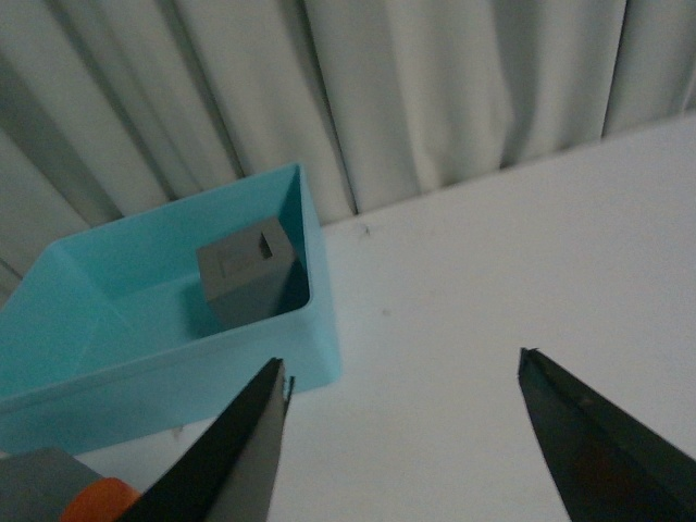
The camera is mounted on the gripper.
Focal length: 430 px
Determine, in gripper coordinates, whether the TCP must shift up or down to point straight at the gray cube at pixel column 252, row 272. down
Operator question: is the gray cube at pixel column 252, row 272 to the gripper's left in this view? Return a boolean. true
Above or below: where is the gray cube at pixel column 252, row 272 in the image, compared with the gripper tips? above
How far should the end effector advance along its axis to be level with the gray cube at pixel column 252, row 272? 10.2 inches
